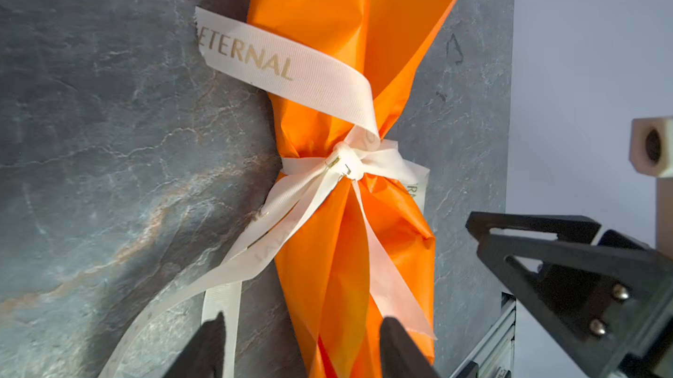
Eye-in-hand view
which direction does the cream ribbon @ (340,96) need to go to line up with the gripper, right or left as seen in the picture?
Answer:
Left
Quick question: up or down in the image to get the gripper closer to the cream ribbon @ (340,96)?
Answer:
Up
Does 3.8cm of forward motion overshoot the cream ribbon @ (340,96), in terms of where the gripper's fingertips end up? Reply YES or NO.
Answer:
NO
